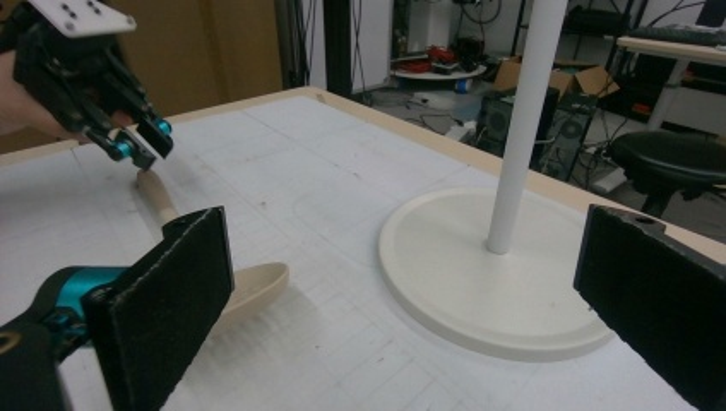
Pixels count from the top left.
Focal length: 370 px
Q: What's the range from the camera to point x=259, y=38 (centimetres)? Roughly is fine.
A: 203
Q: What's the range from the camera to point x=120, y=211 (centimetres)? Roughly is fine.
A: 39
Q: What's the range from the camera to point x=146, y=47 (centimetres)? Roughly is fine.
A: 169
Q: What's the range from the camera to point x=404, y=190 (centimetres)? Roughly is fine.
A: 43
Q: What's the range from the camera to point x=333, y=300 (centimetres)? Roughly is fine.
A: 29
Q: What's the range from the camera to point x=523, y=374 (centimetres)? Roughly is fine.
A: 24
